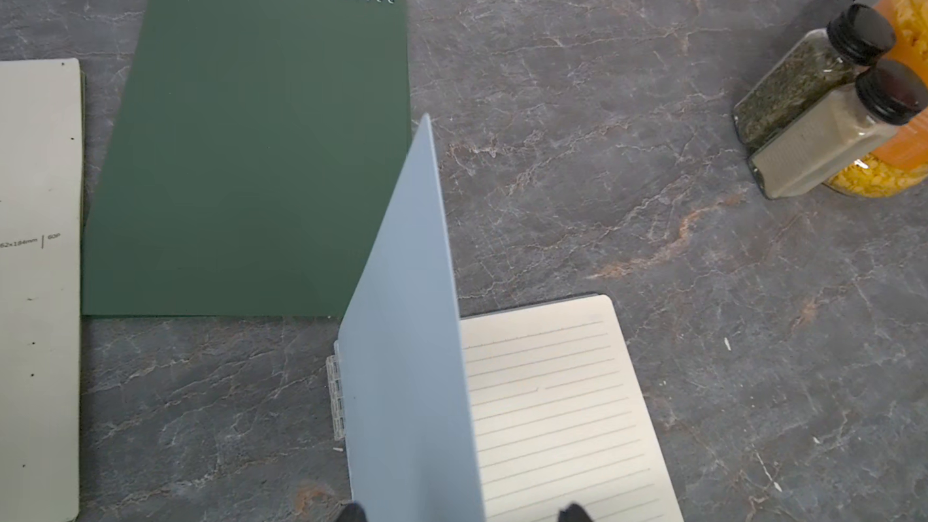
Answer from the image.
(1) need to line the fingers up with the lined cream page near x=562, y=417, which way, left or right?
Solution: Right.
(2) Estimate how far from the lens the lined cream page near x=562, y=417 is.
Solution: 27.5 cm.
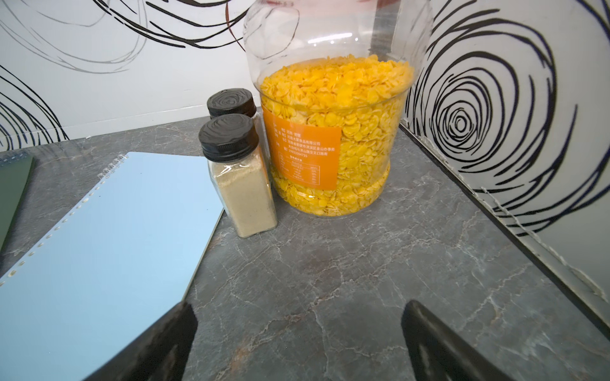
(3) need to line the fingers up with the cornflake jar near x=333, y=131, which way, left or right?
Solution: Right.
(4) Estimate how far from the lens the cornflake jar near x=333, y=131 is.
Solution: 15.3 cm.
